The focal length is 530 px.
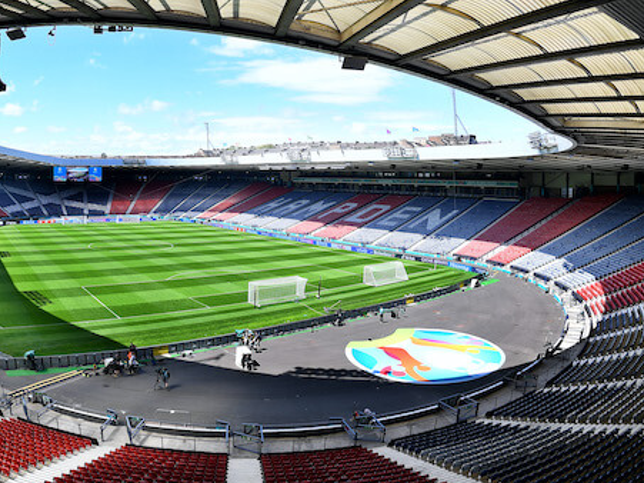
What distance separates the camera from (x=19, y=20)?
44.9 ft

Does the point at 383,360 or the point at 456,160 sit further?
the point at 456,160

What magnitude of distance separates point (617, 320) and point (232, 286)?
21852mm

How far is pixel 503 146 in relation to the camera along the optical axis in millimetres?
38718

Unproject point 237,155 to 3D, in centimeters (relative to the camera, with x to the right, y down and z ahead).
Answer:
(-1103, -1112, 6748)

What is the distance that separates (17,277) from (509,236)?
1608 inches

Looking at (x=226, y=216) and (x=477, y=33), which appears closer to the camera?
(x=477, y=33)

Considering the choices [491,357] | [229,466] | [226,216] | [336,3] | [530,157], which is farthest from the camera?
[226,216]

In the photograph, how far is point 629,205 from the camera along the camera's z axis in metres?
47.1

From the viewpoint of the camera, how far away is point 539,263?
43.3 meters

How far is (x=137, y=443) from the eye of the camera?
15176 millimetres

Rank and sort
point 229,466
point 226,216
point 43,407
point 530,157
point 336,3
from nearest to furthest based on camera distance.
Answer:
1. point 336,3
2. point 229,466
3. point 43,407
4. point 530,157
5. point 226,216

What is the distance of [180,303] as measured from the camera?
103 feet

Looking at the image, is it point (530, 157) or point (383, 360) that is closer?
point (383, 360)

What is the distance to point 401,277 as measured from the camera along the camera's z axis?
4058 cm

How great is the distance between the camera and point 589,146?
94.1ft

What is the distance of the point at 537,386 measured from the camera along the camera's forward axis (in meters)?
21.4

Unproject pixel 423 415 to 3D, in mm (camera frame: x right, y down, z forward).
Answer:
(3255, 5800, 18749)

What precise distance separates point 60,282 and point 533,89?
31.5m

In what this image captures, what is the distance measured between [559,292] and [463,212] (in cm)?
2192

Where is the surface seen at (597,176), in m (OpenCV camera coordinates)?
(24.06, -5.85, 51.91)

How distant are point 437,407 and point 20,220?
71.9 metres

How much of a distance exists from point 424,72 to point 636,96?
610 centimetres
